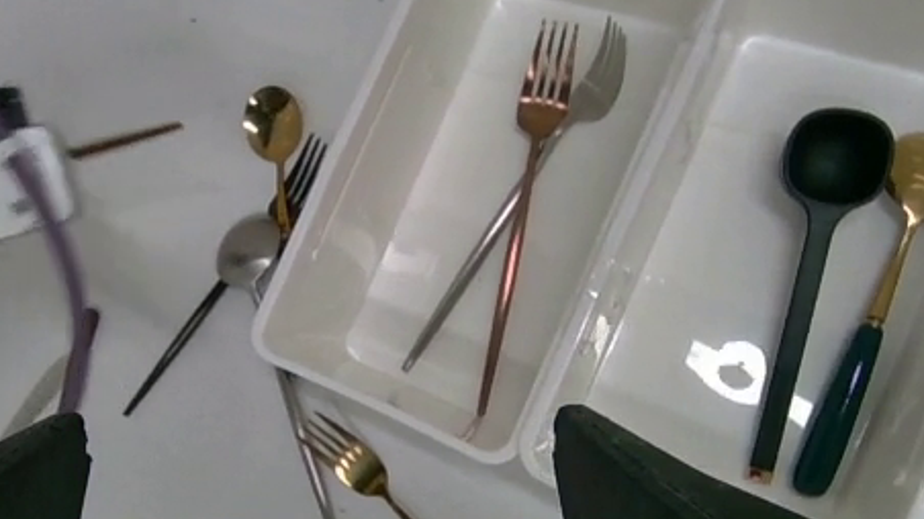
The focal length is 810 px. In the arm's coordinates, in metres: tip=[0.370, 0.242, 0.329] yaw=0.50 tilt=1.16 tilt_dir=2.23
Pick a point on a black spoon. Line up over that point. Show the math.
Black spoon: at (841, 148)
Going straight down, the gripper lands at: (542, 495)
Error right in the image ≈ 0.151 m
Error up in the image ≈ 0.150 m
Image right, in the arm's axes = (cos(yaw), sin(yaw)) = (cos(0.50), sin(0.50)) = (0.878, 0.479)
Image up, in the arm's axes = (-sin(yaw), cos(yaw)) = (-0.479, 0.878)
Move = error right × image right + error up × image up = 0.151 × (0.878, 0.479) + 0.150 × (-0.479, 0.878) = (0.061, 0.204) m
Goal = tip + move = (0.370, 0.242) + (0.061, 0.204) = (0.431, 0.446) m
Distance to move = √(0.061² + 0.204²) = 0.213 m
Lined up already (within 0.02 m)? 0.213 ≥ 0.02, so no
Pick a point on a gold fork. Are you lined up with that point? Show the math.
Gold fork: at (544, 90)
Going straight down, the gripper lands at: (542, 495)
Error right in the image ≈ 0.020 m
Error up in the image ≈ 0.217 m
Image right, in the arm's axes = (cos(yaw), sin(yaw)) = (cos(0.50), sin(0.50)) = (0.878, 0.479)
Image up, in the arm's axes = (-sin(yaw), cos(yaw)) = (-0.479, 0.878)
Move = error right × image right + error up × image up = 0.020 × (0.878, 0.479) + 0.217 × (-0.479, 0.878) = (-0.086, 0.200) m
Goal = tip + move = (0.370, 0.242) + (-0.086, 0.200) = (0.284, 0.442) m
Distance to move = √((-0.086)² + 0.200²) = 0.218 m
Lined up (within 0.02 m)? 0.218 ≥ 0.02, so no
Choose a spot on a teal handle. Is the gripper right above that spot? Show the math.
Teal handle: at (830, 423)
Going straight down, the gripper lands at: (542, 495)
Error right in the image ≈ 0.133 m
Error up in the image ≈ 0.027 m
Image right, in the arm's axes = (cos(yaw), sin(yaw)) = (cos(0.50), sin(0.50)) = (0.878, 0.479)
Image up, in the arm's axes = (-sin(yaw), cos(yaw)) = (-0.479, 0.878)
Move = error right × image right + error up × image up = 0.133 × (0.878, 0.479) + 0.027 × (-0.479, 0.878) = (0.104, 0.087) m
Goal = tip + move = (0.370, 0.242) + (0.104, 0.087) = (0.474, 0.329) m
Distance to move = √(0.104² + 0.087²) = 0.136 m
Lined up (within 0.02 m)? 0.136 ≥ 0.02, so no
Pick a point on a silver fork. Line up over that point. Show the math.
Silver fork: at (595, 92)
Going straight down, the gripper lands at: (542, 495)
Error right in the image ≈ 0.046 m
Error up in the image ≈ 0.212 m
Image right, in the arm's axes = (cos(yaw), sin(yaw)) = (cos(0.50), sin(0.50)) = (0.878, 0.479)
Image up, in the arm's axes = (-sin(yaw), cos(yaw)) = (-0.479, 0.878)
Move = error right × image right + error up × image up = 0.046 × (0.878, 0.479) + 0.212 × (-0.479, 0.878) = (-0.061, 0.208) m
Goal = tip + move = (0.370, 0.242) + (-0.061, 0.208) = (0.309, 0.450) m
Distance to move = √((-0.061)² + 0.208²) = 0.217 m
Lined up already (within 0.02 m)? 0.217 ≥ 0.02, so no
